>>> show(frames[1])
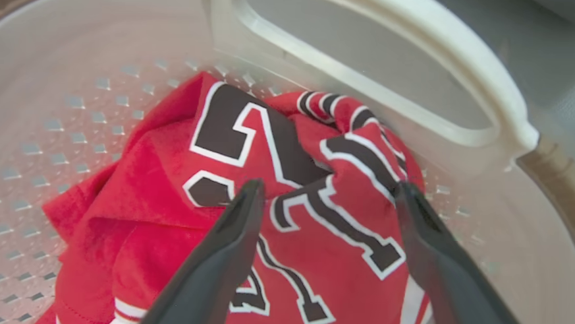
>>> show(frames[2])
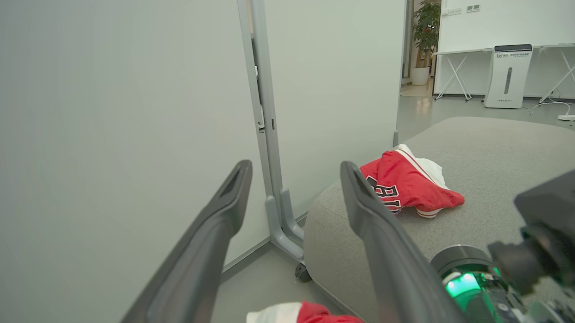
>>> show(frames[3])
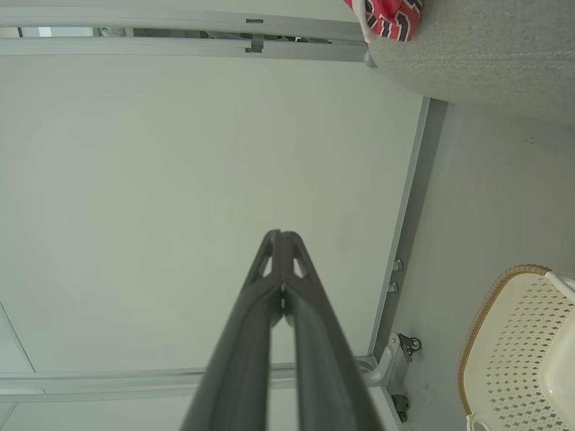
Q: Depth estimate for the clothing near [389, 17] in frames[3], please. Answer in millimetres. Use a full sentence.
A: The z-distance from the camera to the clothing near [389, 17] in frames[3] is 238mm.
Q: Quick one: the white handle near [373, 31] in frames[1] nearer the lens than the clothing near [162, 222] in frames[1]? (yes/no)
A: yes
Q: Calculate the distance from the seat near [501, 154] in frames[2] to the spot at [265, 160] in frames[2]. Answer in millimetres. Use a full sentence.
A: Measured point to point, the seat near [501, 154] in frames[2] and the spot at [265, 160] in frames[2] are 689mm apart.
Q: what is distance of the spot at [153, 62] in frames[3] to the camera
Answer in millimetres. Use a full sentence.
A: The image puts the spot at [153, 62] in frames[3] at a depth of 607mm.
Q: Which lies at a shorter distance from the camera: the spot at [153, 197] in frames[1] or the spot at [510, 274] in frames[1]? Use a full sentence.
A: Out of the spot at [153, 197] in frames[1] and the spot at [510, 274] in frames[1], closest to the camera is the spot at [510, 274] in frames[1].
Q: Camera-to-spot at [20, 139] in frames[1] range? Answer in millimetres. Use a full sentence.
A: Looking through the camera, the spot at [20, 139] in frames[1] is about 131mm away.
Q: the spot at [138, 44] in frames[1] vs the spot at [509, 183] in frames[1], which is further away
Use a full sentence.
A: Of the spot at [138, 44] in frames[1] and the spot at [509, 183] in frames[1], the one sitting further away is the spot at [138, 44] in frames[1].
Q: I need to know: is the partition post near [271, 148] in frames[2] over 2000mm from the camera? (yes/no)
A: no
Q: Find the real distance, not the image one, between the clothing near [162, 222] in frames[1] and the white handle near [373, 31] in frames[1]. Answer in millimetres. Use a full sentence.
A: The white handle near [373, 31] in frames[1] lies at a distance from the clothing near [162, 222] in frames[1] of about 121mm.
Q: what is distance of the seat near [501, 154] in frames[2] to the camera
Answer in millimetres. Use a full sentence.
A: The distance from the camera to the seat near [501, 154] in frames[2] is 613mm.
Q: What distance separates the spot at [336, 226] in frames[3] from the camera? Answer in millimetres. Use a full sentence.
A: The distance between the camera and the spot at [336, 226] in frames[3] comes out to 823mm.
